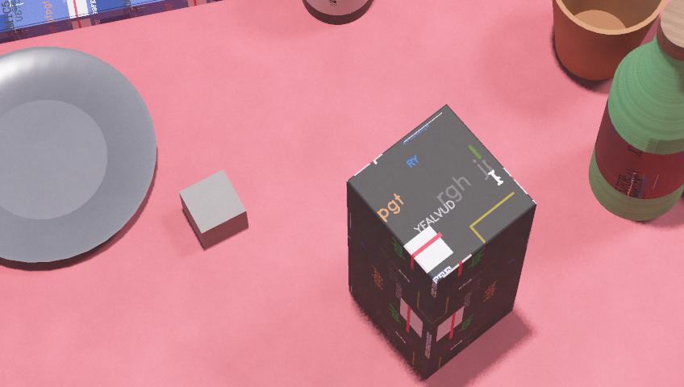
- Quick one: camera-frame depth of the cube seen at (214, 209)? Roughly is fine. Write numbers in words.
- one hundred thirty-two centimetres
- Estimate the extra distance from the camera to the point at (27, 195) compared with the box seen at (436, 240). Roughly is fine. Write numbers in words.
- twenty-one centimetres
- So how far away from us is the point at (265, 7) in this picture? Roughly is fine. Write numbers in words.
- one hundred thirty-nine centimetres
